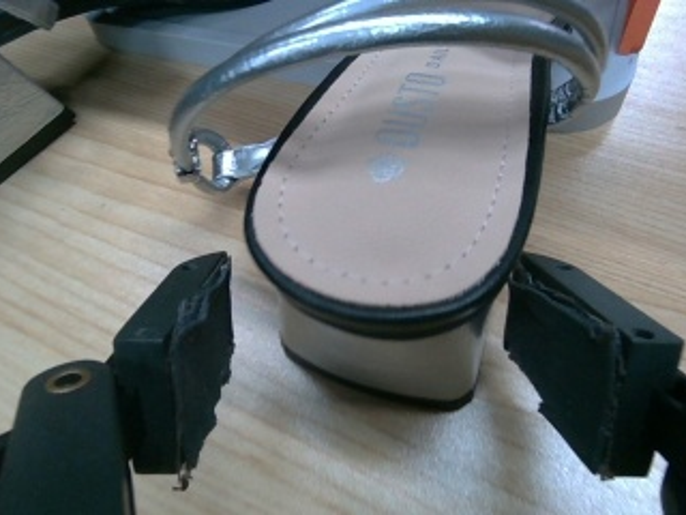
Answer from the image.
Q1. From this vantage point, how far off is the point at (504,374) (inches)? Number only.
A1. 4.6

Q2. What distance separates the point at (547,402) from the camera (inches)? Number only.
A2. 3.3

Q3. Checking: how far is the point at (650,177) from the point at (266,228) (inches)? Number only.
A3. 5.0

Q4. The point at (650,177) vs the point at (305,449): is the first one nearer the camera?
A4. no

